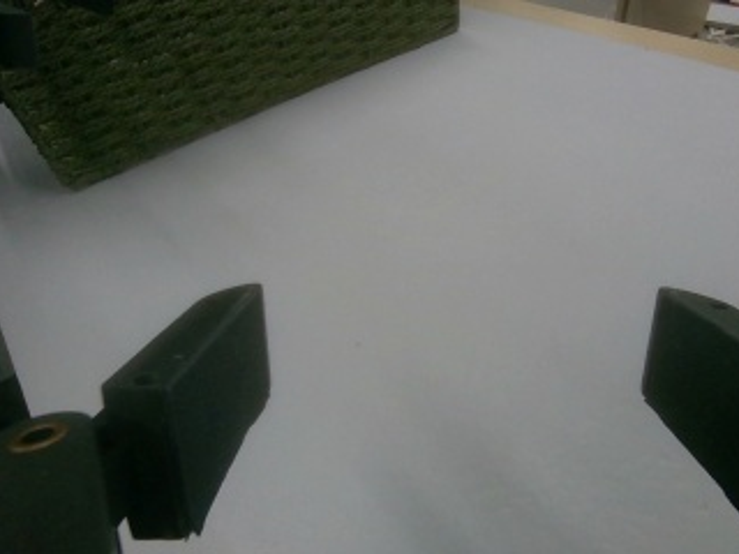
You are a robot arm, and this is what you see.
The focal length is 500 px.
With the point at (x=206, y=388) set to zero depth, the point at (x=35, y=167) sits at 12.8 inches.
Behind the point at (x=682, y=483), at a greater camera distance, sits the point at (x=379, y=310), by 3.2 inches.
Between the point at (x=546, y=215) and the point at (x=33, y=86), the one closer to the camera is the point at (x=546, y=215).
The segment joining the point at (x=379, y=310) and the point at (x=139, y=328) has a length of 4.9 inches.
In this image, the depth of the point at (x=139, y=328) is roughly 10.5 inches.
